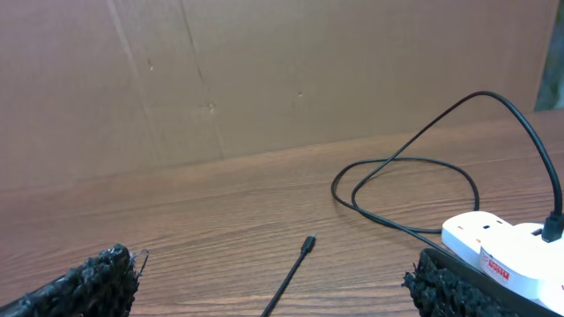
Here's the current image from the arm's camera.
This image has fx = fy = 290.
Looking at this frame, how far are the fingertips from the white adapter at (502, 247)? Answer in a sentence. Distance from the claw tips to the white adapter at (502, 247) is estimated at 9.8 in.
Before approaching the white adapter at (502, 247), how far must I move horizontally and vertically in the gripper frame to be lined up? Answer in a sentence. Aligning the claw with the white adapter at (502, 247) in the tool frame takes 7.6 in right and 4.0 in down.
